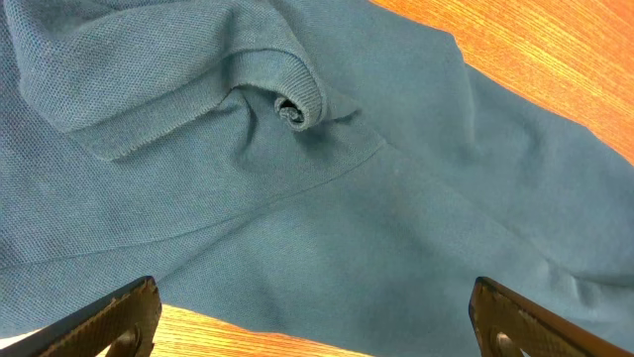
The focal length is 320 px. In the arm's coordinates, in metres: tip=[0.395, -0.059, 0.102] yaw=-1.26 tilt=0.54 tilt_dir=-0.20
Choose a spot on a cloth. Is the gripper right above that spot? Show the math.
Cloth: at (267, 153)
Where the gripper would land: (266, 233)
Gap right in the image ≈ 0.000 m
Gap up in the image ≈ 0.050 m
Image right, in the arm's axes = (cos(yaw), sin(yaw)) = (cos(-1.26), sin(-1.26)) = (0.306, -0.952)
Image up, in the arm's axes = (-sin(yaw), cos(yaw)) = (0.952, 0.306)
Move = gap right * image right + gap up * image up = 0.000 * (0.306, -0.952) + 0.050 * (0.952, 0.306) = (0.048, 0.015) m
Target = tip + move = (0.395, -0.059) + (0.048, 0.015) = (0.443, -0.044) m
Distance to move = sqrt(0.048^2 + 0.015^2) = 0.050 m
Lined up (within 0.02 m)? 0.050 >= 0.02, so no
